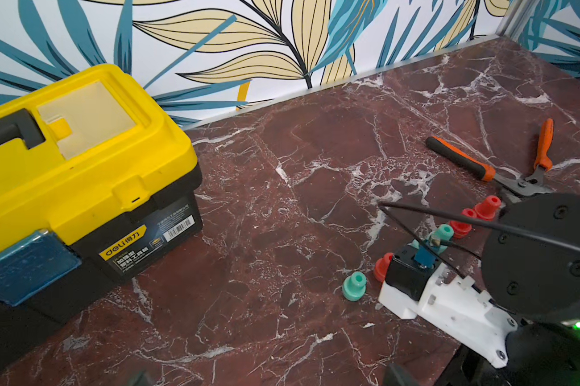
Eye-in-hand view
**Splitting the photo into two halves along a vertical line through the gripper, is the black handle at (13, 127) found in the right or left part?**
Left.

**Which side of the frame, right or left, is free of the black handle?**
Right.

